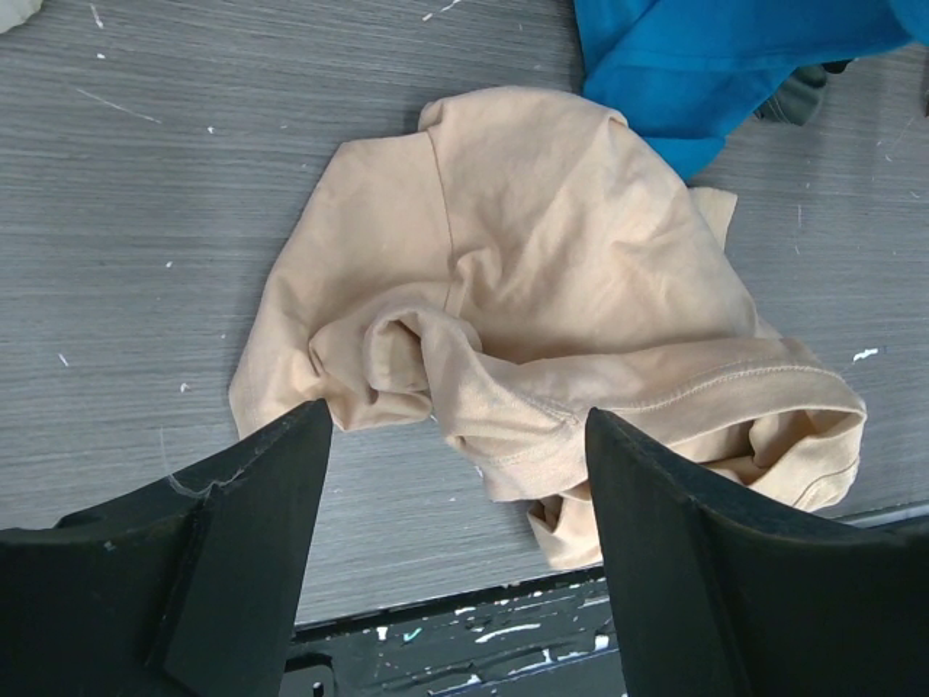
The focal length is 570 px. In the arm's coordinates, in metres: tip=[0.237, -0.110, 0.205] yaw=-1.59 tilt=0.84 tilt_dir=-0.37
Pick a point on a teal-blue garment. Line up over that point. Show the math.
Teal-blue garment: at (726, 58)
Going straight down, the gripper lands at: (372, 364)
Offset right in the picture ~ 0.214 m
Offset up in the picture ~ 0.167 m
Picture right, in the arm's axes = (cos(yaw), sin(yaw)) = (cos(-1.59), sin(-1.59)) = (-0.019, -1.000)
Picture up, in the arm's axes = (-sin(yaw), cos(yaw)) = (1.000, -0.019)
Move = offset right * picture right + offset up * picture up = 0.214 * (-0.019, -1.000) + 0.167 * (1.000, -0.019) = (0.163, -0.217) m
Target = tip + move = (0.237, -0.110) + (0.163, -0.217) = (0.400, -0.327) m
Distance to move = sqrt(0.163**2 + (-0.217)**2) = 0.271 m
Lined up already (within 0.02 m)? 0.271 >= 0.02, so no
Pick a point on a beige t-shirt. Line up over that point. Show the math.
Beige t-shirt: at (552, 262)
Going straight down, the gripper lands at: (372, 364)
Offset right in the picture ~ 0.100 m
Offset up in the picture ~ 0.047 m
Picture right, in the arm's axes = (cos(yaw), sin(yaw)) = (cos(-1.59), sin(-1.59)) = (-0.019, -1.000)
Picture up, in the arm's axes = (-sin(yaw), cos(yaw)) = (1.000, -0.019)
Move = offset right * picture right + offset up * picture up = 0.100 * (-0.019, -1.000) + 0.047 * (1.000, -0.019) = (0.045, -0.101) m
Target = tip + move = (0.237, -0.110) + (0.045, -0.101) = (0.282, -0.211) m
Distance to move = sqrt(0.045**2 + (-0.101)**2) = 0.111 m
Lined up already (within 0.02 m)? 0.111 >= 0.02, so no
